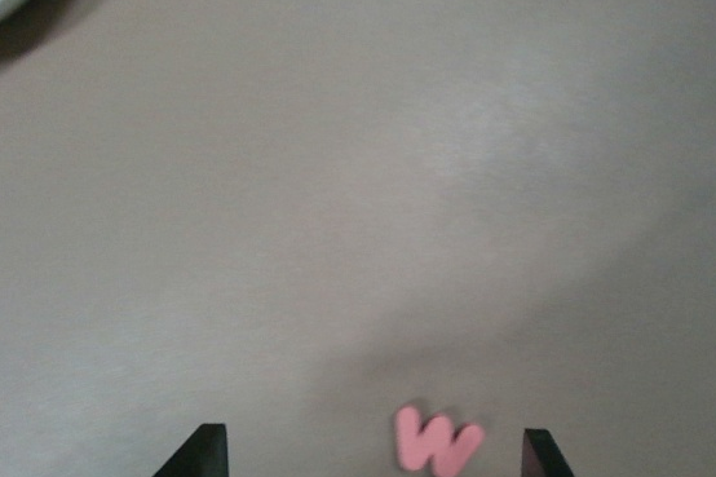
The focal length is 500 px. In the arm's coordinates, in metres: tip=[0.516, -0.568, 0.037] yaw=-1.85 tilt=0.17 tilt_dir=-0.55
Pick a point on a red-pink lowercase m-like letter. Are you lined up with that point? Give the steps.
Red-pink lowercase m-like letter: pixel (421, 441)
Going straight down, the gripper lands at: (378, 420)
Error right in the image ≈ 0.018 m
Error up in the image ≈ -0.007 m
Image right, in the arm's axes = (cos(yaw), sin(yaw)) = (cos(-1.85), sin(-1.85)) = (-0.276, -0.961)
Image up, in the arm's axes = (-sin(yaw), cos(yaw)) = (0.961, -0.276)
Move = error right × image right + error up × image up = 0.018 × (-0.276, -0.961) + (-0.007) × (0.961, -0.276) = (-0.012, -0.015) m
Target = tip + move = (0.516, -0.568) + (-0.012, -0.015) = (0.504, -0.583) m
Length of the move = √((-0.012)² + (-0.015)²) = 0.019 m
Lined up (within 0.02 m)? 0.019 < 0.02, so yes
